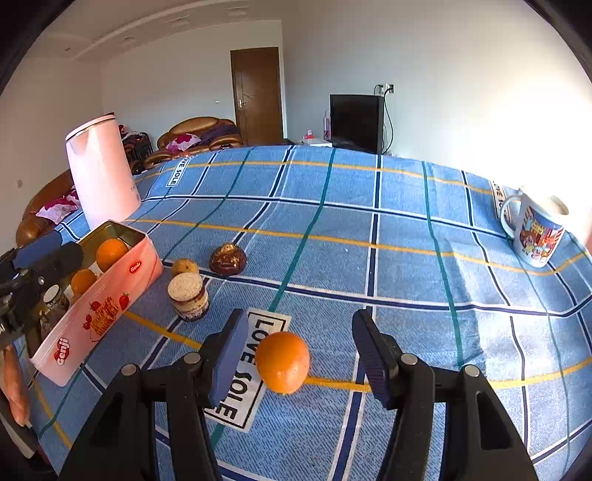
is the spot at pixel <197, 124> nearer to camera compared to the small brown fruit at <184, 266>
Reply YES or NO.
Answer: NO.
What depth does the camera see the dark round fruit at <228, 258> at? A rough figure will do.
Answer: 21cm.
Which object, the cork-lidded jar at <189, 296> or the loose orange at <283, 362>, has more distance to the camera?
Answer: The cork-lidded jar.
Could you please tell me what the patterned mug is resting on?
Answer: A blue checked tablecloth
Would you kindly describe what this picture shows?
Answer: A robot gripper reaches over a table with a blue checked cloth holding an orange fruit, a pink box of items, a tall pink container and a mug, with a living area behind it.
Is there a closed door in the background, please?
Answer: Yes, there is.
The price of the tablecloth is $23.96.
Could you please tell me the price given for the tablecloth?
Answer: The tablecloth's price is $23.96.
